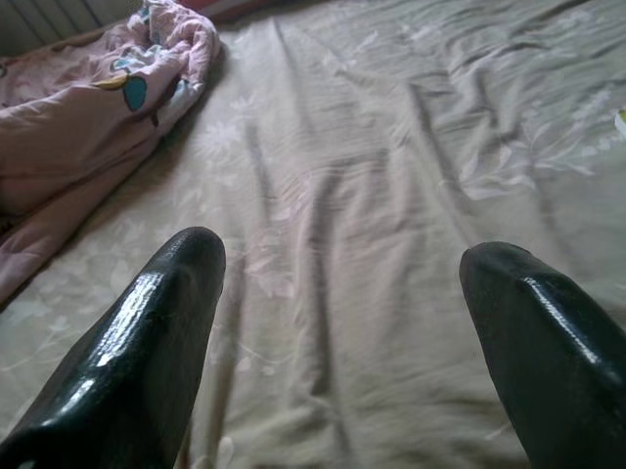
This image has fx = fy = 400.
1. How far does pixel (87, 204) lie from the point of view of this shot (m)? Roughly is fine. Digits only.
0.52
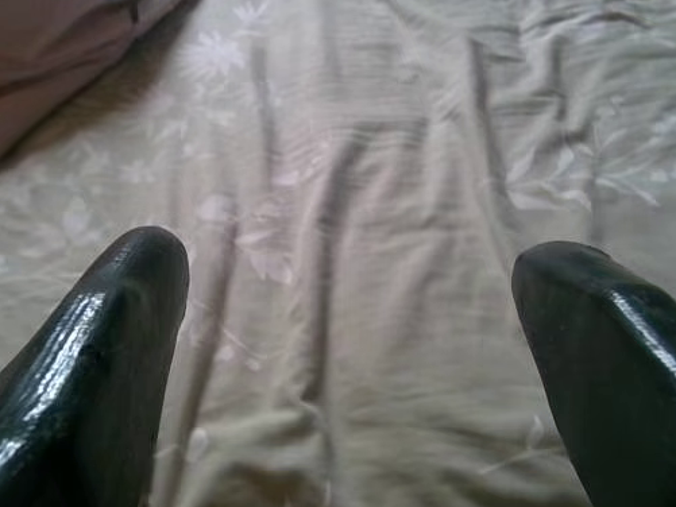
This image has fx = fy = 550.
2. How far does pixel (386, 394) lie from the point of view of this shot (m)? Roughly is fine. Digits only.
0.35
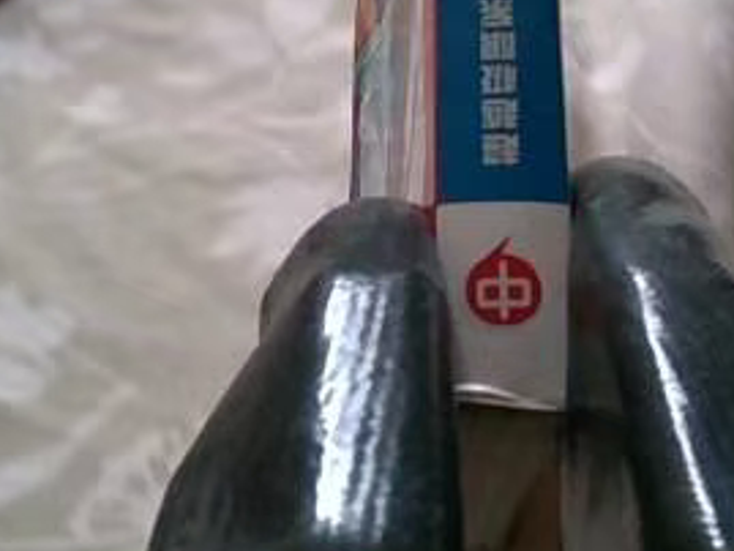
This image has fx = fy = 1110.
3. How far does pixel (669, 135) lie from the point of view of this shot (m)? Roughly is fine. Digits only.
0.27
